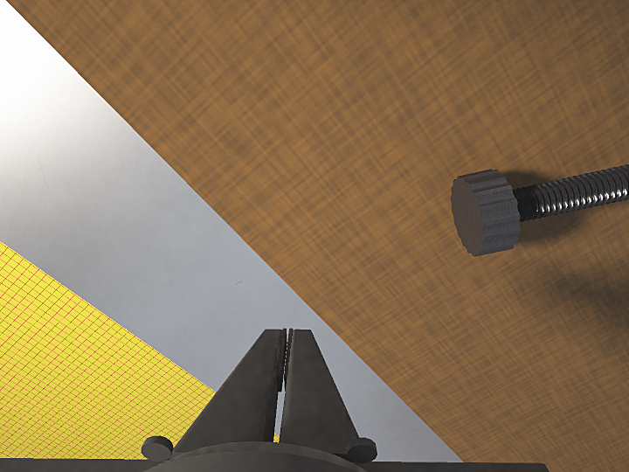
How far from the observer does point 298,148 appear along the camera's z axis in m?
0.18

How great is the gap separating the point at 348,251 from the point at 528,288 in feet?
0.36

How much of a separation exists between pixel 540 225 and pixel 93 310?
135.4cm

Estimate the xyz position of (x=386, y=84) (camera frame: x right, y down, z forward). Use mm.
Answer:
(32, -68, 165)

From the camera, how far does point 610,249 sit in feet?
0.67

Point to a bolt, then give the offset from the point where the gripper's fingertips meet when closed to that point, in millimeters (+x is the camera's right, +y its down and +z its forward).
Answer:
(498, 213), offset (85, -41, 37)

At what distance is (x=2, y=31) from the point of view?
15.3cm

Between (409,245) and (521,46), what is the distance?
0.338 feet

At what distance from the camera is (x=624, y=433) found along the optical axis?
270 mm

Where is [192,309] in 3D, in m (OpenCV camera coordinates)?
(-0.071, 0.043, 0.214)

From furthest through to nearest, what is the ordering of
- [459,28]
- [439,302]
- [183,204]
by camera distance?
1. [439,302]
2. [183,204]
3. [459,28]

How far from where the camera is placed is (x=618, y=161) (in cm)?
18.3

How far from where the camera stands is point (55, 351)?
1287 mm

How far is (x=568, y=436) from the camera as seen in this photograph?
0.885 ft

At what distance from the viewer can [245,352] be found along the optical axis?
0.23 m

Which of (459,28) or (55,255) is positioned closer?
(459,28)

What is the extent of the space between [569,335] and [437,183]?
0.14 m

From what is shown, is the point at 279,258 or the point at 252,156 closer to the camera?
the point at 252,156
